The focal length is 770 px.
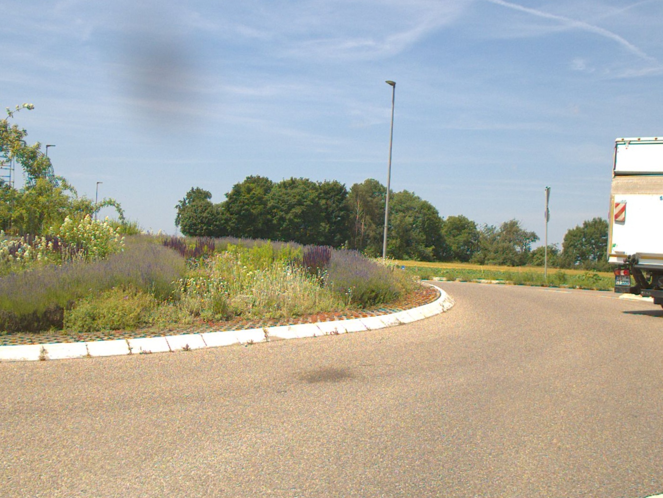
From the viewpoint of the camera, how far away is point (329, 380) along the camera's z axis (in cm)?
827

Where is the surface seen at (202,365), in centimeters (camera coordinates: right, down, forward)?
(-149, 127, 881)

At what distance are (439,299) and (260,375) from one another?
808 centimetres

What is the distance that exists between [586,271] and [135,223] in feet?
65.9

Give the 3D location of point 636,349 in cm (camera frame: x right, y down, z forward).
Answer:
(436, 138, 1120)

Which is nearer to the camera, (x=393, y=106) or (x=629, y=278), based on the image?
(x=629, y=278)

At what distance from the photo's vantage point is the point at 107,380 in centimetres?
784

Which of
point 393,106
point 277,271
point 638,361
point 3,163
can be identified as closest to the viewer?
point 638,361

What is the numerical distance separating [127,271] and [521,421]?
7082 mm

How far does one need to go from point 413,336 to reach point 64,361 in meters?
5.06

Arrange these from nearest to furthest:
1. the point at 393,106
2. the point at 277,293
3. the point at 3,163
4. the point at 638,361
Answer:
the point at 638,361
the point at 277,293
the point at 3,163
the point at 393,106

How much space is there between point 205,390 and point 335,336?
3880 mm

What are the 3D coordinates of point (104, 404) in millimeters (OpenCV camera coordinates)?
(-2041, 1327, 6842)

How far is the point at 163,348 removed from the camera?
379 inches

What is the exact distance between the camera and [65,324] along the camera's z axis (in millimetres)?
10489

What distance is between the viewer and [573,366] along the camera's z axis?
31.2 ft

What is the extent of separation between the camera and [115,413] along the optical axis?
662 centimetres

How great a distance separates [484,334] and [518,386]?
388cm

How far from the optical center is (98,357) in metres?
9.13

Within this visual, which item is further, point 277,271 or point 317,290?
point 277,271

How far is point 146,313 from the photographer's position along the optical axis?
35.7 feet

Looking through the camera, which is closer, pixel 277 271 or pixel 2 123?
pixel 277 271

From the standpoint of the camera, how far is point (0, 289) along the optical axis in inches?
398
